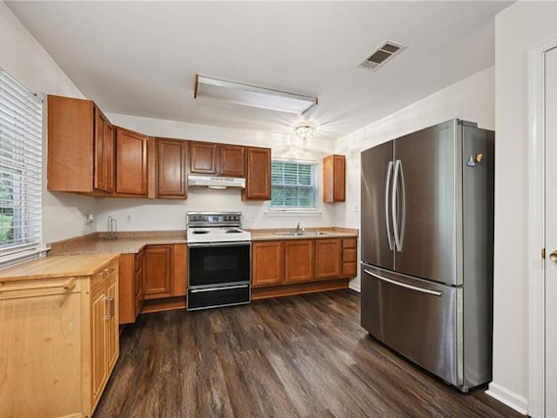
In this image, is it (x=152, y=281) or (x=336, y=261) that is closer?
(x=152, y=281)

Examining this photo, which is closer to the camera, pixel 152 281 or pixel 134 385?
pixel 134 385

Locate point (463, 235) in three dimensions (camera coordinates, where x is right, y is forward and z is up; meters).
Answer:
(1.31, 1.83, -0.18)

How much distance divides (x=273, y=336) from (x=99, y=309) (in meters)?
1.61

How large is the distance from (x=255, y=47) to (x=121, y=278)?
8.03ft

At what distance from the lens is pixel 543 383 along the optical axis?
1.52 meters

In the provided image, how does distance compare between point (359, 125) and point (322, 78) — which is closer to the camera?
point (322, 78)

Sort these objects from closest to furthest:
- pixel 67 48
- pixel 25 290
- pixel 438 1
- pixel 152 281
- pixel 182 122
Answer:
pixel 25 290 < pixel 438 1 < pixel 67 48 < pixel 152 281 < pixel 182 122

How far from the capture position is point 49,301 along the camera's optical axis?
141 centimetres

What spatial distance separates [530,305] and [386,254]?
0.94m

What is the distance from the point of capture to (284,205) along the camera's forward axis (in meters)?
4.51

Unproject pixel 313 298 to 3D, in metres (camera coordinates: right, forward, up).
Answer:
(0.51, 3.77, -1.32)

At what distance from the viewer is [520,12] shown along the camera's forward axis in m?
1.66

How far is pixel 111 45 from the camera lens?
6.76ft

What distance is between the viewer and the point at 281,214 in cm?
446

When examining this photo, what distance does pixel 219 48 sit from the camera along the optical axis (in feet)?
6.93

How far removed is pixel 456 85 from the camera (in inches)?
106

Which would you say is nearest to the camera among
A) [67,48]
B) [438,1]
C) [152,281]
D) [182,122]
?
[438,1]

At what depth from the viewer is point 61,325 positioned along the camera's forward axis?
1427 mm

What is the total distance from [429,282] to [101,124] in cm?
319

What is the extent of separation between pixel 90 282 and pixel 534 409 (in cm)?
275

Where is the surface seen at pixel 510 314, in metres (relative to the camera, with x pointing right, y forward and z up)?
(1.52, 1.70, -0.69)

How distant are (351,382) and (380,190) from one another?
159cm
